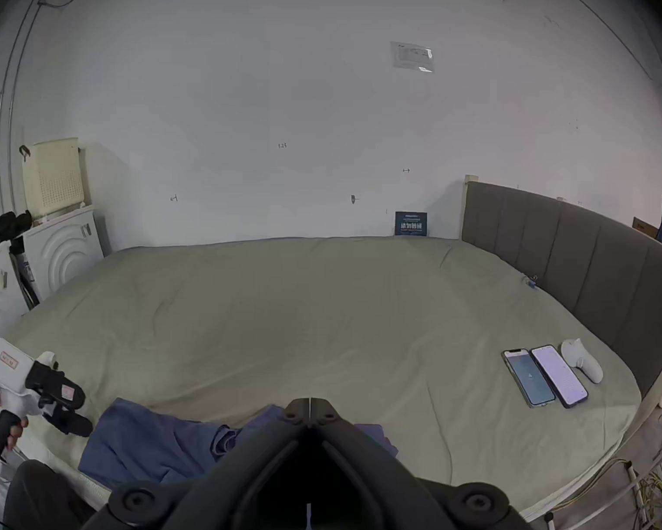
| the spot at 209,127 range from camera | 106 centimeters |
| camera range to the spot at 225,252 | 103 centimeters |
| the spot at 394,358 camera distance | 42 centimeters |
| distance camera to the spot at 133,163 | 108 centimeters |
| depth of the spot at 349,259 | 89 centimeters |
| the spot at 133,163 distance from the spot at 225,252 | 89 centimeters |
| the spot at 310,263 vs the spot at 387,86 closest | The spot at 310,263 |
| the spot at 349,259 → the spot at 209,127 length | 99 centimeters |
